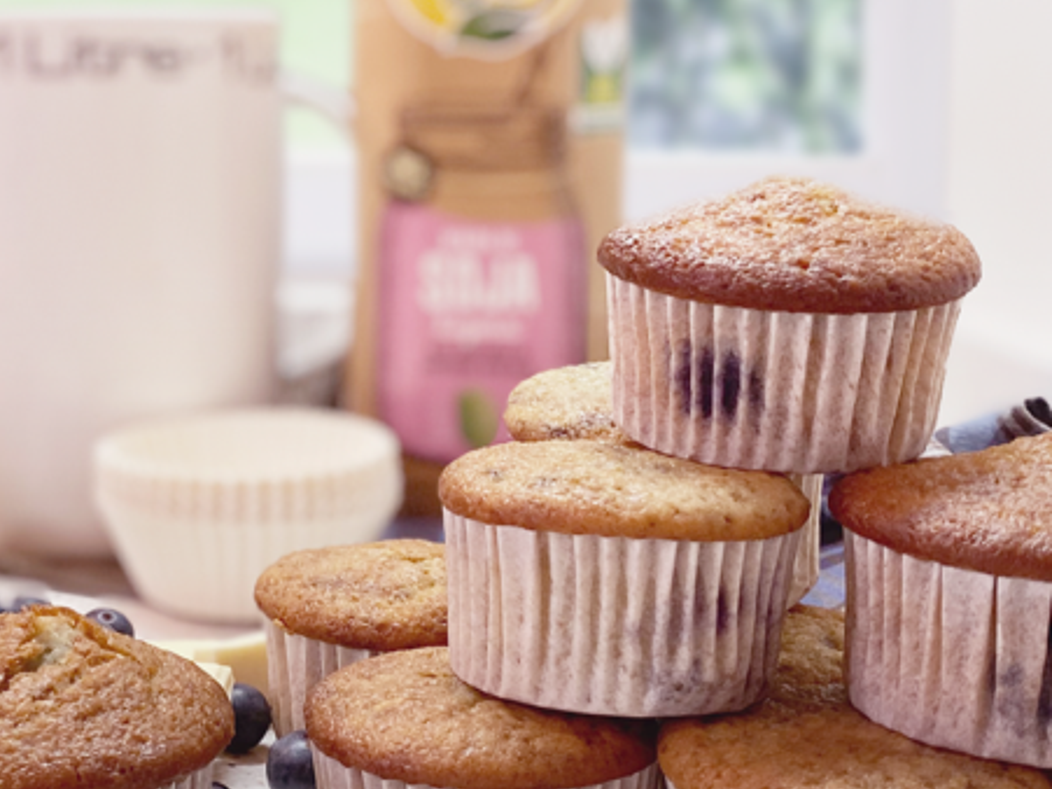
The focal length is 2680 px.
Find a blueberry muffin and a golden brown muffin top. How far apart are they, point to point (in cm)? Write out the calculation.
Blueberry muffin: pixel (782, 330), depth ≈ 45.8 cm
Golden brown muffin top: pixel (33, 715), depth ≈ 46.3 cm
Offset in the image plane ≈ 14.4 cm
Depth offset = 46.3 − 45.8 = 0.5 cm
Distance = √(offset in the image plane² + depth offset²) = √(14.4² + 0.5²) = 14.4 cm
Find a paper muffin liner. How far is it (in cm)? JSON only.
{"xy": [775, 383], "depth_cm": 46.0}
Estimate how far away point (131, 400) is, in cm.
73.7
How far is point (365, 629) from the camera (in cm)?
51.8
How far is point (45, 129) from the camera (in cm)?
71.7
